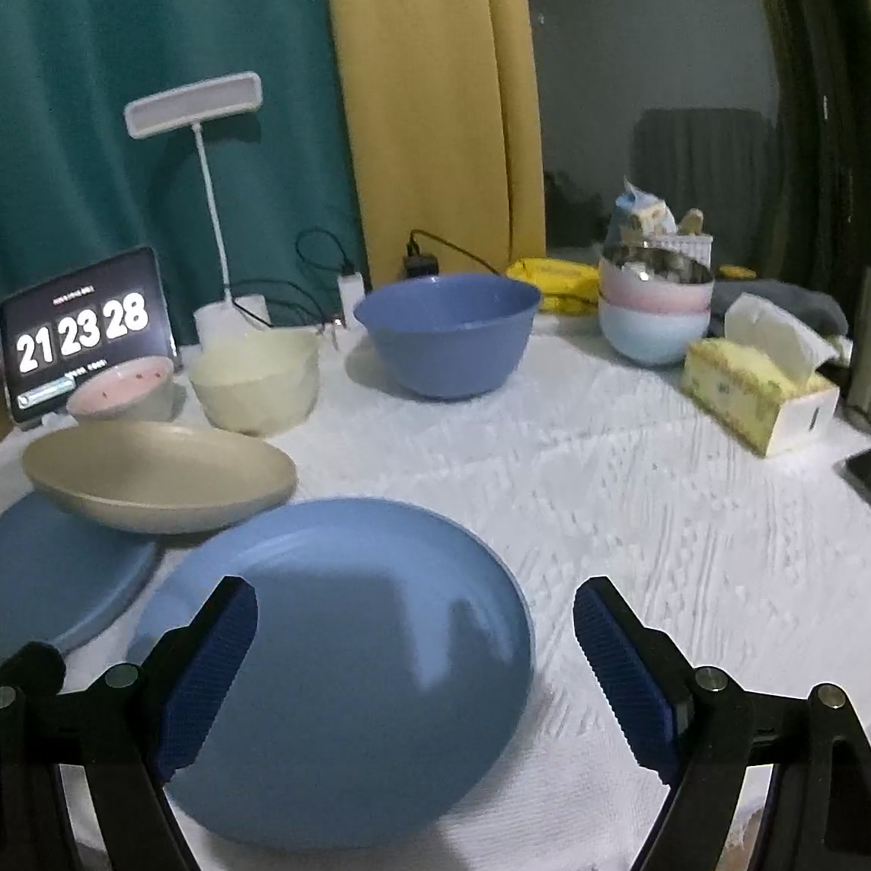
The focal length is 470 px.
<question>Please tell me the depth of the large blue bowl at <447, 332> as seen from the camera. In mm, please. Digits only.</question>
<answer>330</answer>
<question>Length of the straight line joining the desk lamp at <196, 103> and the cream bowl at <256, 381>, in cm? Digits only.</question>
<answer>34.0</answer>
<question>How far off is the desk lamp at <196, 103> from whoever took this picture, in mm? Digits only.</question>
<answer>359</answer>
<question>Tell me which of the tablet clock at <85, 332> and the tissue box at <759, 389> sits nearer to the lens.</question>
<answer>tissue box</answer>
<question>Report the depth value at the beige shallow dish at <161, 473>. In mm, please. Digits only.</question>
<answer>319</answer>
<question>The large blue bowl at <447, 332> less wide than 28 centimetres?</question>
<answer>yes</answer>
